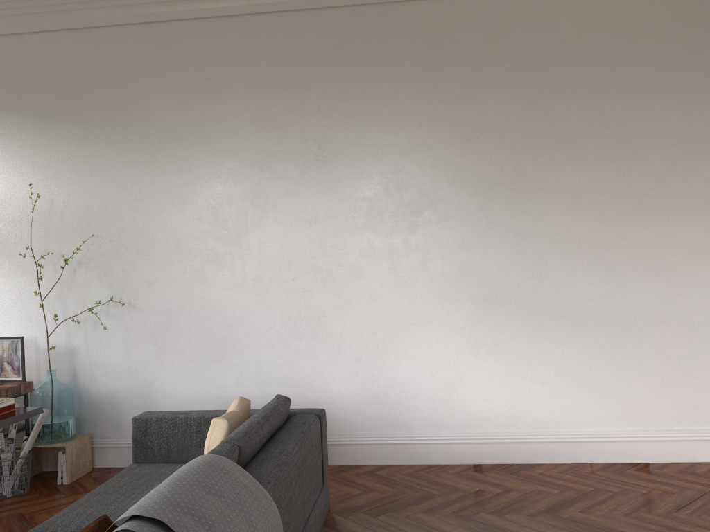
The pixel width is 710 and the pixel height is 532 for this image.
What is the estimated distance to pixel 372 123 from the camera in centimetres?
488

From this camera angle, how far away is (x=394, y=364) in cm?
487

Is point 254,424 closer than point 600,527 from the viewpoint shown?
Yes

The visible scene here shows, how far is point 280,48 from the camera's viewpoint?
495 centimetres

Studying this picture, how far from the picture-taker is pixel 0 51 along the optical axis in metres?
5.20

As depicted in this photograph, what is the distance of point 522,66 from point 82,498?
421 centimetres

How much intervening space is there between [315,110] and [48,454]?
3.55m

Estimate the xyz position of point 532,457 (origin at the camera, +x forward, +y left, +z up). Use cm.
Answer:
(475, -137, -138)

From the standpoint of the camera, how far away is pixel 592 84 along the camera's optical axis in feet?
15.5

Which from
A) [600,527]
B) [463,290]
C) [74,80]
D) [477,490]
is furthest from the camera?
[74,80]

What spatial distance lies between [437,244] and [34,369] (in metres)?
3.52

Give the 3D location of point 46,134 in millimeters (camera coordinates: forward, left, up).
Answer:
(5157, 2591, 1215)

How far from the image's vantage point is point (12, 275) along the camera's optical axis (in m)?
5.19

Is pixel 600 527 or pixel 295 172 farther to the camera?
pixel 295 172

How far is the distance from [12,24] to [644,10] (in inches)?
201

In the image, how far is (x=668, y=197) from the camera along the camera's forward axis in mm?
4658

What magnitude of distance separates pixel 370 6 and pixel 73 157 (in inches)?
108

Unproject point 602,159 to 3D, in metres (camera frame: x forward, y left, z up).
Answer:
(4.70, -1.89, 0.92)

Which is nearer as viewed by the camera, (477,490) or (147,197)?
(477,490)

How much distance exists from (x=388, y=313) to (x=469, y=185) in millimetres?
1185

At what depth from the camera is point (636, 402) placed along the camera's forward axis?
15.4 ft

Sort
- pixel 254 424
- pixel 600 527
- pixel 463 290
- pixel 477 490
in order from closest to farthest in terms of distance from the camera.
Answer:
pixel 254 424 < pixel 600 527 < pixel 477 490 < pixel 463 290

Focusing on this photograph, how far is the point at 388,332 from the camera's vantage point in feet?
16.0
